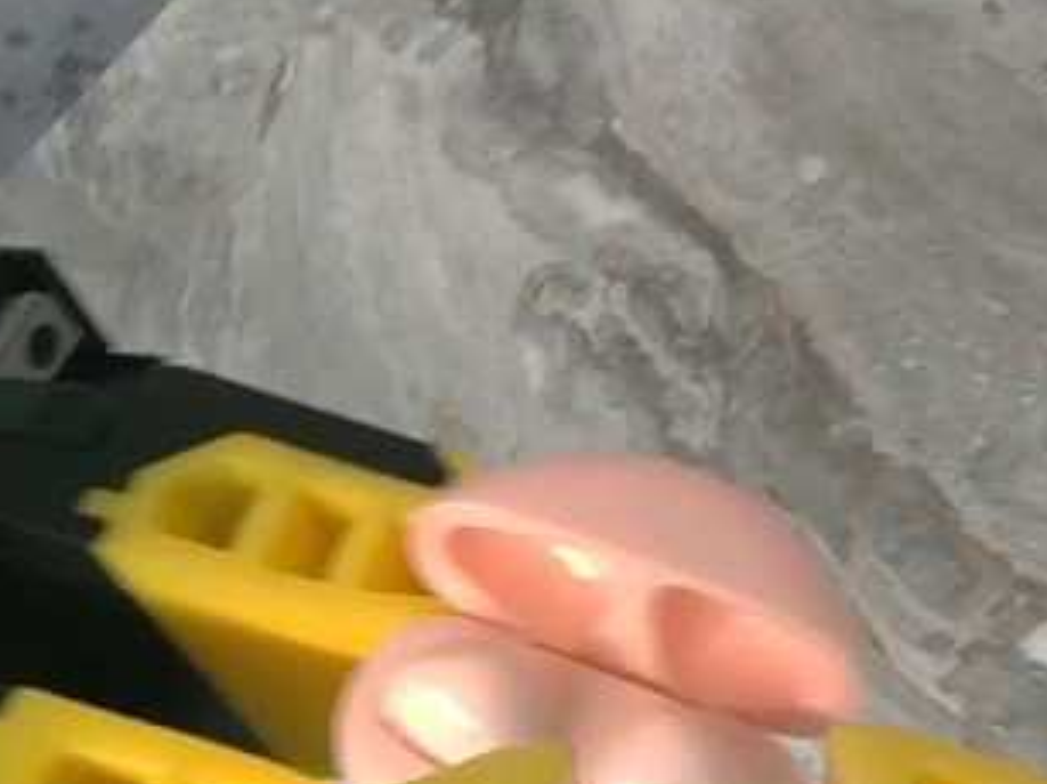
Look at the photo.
Input: If the aim is to nudge the earbud at (470, 700) so it ends up nearer the lid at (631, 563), should the gripper contact the earbud at (470, 700) on its left or right side from the camera's perspective?
Output: left
Input: From the camera's view, which side of the lid should you push, right or left, to slide it toward the earbud at (470, 700)?
Output: right
